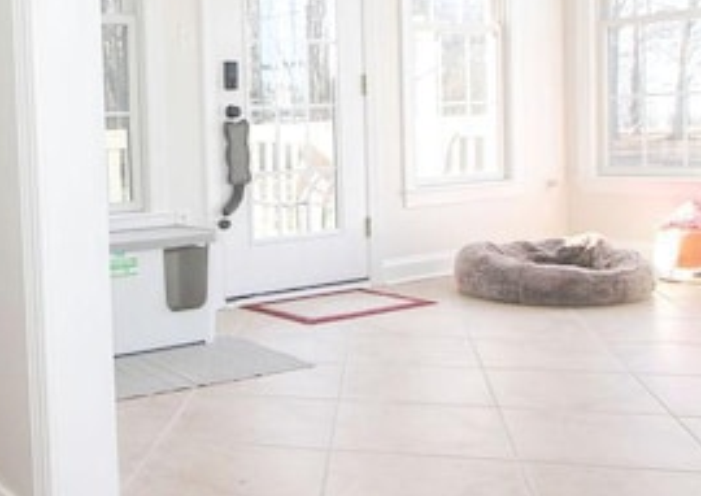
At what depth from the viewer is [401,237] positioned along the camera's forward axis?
4910mm

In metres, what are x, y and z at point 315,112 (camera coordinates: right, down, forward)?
(-0.18, -0.67, 4.53)

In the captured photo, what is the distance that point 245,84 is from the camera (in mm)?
4232

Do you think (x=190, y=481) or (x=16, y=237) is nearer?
(x=16, y=237)

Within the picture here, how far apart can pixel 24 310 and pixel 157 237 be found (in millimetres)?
1790

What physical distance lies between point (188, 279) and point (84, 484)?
1.90 m

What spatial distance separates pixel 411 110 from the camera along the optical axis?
15.9 feet

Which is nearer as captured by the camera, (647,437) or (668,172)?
(647,437)

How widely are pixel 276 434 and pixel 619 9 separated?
3.70 metres

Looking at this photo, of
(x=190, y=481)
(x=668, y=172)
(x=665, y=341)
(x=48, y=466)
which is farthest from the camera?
(x=668, y=172)

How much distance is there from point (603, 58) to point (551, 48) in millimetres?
297

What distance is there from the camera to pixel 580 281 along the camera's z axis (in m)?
4.17

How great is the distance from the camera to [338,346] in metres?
3.55

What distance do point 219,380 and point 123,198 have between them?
49.4 inches

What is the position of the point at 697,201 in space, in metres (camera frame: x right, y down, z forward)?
(1.73, -0.26, 4.85)

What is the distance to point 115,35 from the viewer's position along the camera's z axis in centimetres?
387

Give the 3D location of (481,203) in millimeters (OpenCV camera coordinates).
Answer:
(721, -262, 5267)

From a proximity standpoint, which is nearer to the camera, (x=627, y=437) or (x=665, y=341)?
(x=627, y=437)

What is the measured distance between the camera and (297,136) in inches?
176

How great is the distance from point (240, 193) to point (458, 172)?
151 centimetres

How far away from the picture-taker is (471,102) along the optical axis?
17.2 feet

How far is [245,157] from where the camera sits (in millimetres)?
4179

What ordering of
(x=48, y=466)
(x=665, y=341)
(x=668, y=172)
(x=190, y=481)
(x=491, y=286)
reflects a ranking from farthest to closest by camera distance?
(x=668, y=172) → (x=491, y=286) → (x=665, y=341) → (x=190, y=481) → (x=48, y=466)
